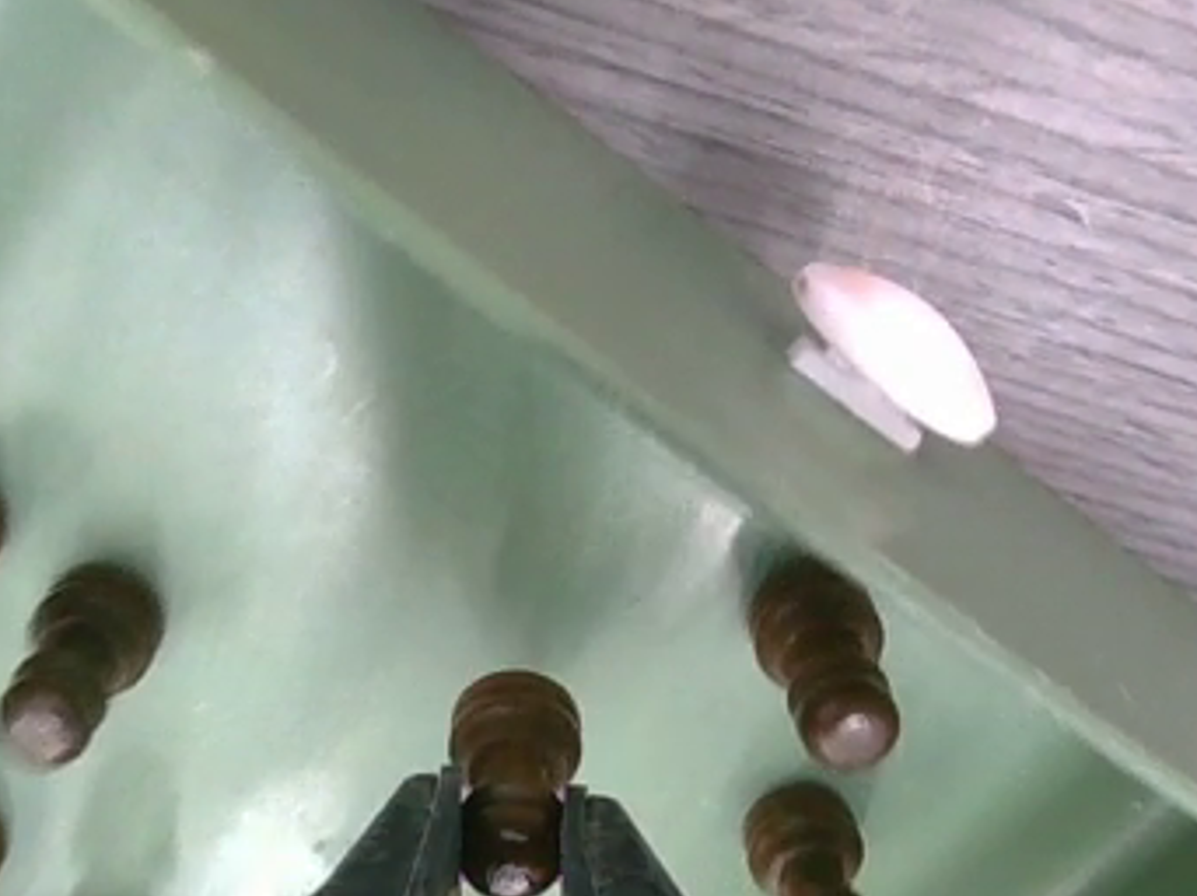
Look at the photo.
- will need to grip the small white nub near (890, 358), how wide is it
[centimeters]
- That'd be about 1.1 cm.
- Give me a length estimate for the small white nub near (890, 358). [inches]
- 0.8 in or so.
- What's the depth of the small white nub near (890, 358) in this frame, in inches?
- Around 4.5 in.
